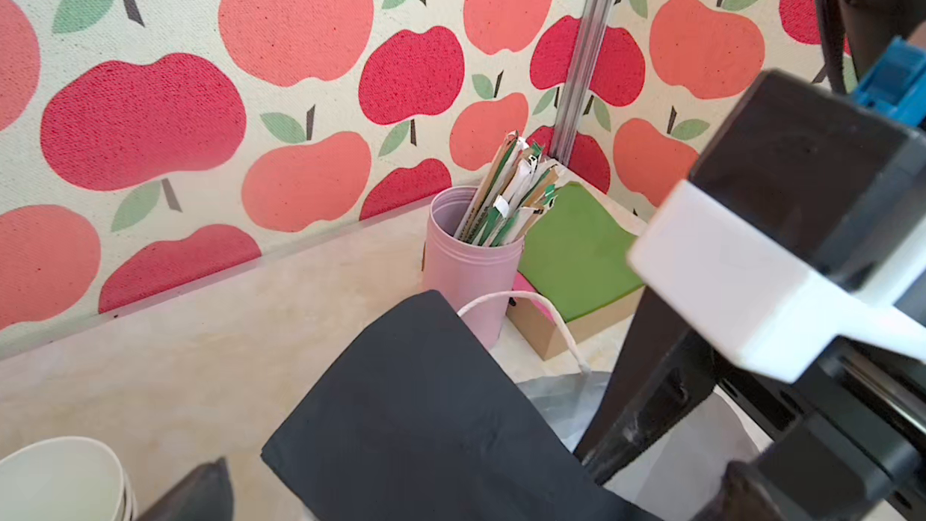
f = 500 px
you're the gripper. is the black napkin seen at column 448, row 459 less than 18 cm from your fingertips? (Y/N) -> Y
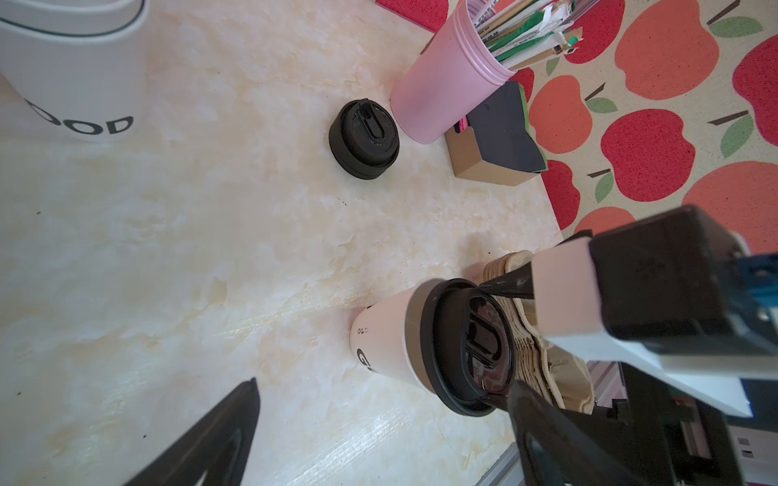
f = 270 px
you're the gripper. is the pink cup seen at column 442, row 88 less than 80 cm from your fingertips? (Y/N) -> Y
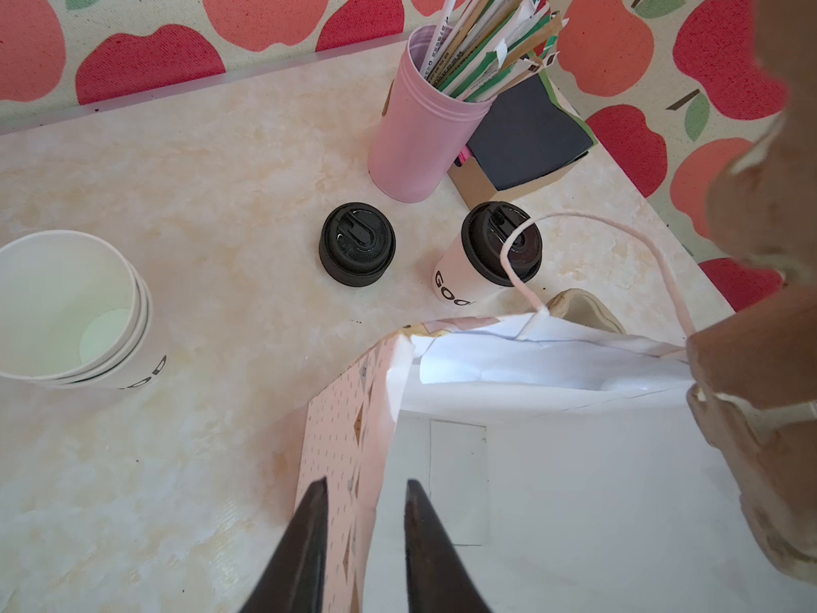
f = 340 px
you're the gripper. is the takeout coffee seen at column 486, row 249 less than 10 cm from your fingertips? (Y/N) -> N
